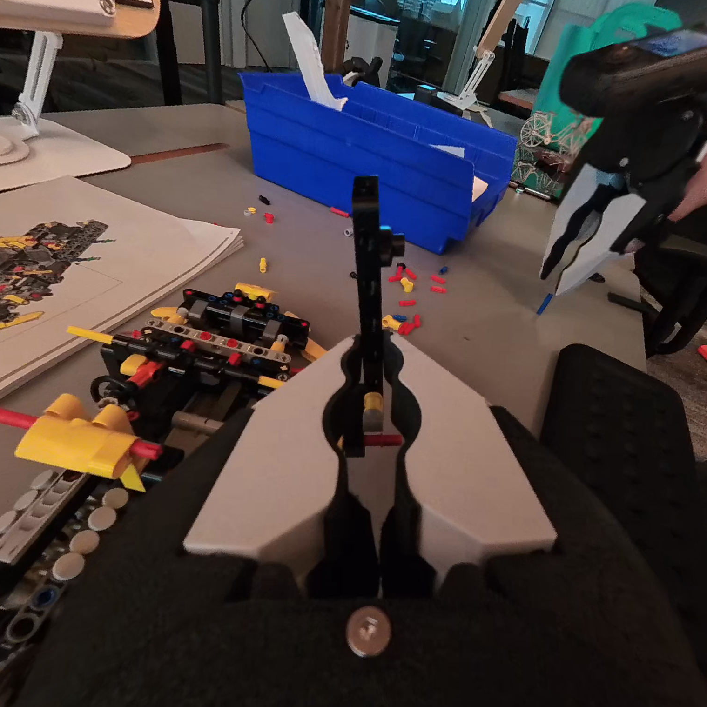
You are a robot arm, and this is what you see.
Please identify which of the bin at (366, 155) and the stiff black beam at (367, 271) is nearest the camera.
The stiff black beam, by the look of it.

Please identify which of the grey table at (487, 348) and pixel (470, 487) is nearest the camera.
Pixel (470, 487), by the look of it.

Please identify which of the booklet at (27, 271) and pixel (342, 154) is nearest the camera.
The booklet at (27, 271), by the look of it.

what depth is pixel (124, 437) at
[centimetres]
It's 13.0 cm away.

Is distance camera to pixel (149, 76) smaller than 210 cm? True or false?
false

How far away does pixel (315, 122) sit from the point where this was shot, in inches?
Somewhere near 16.2 in.

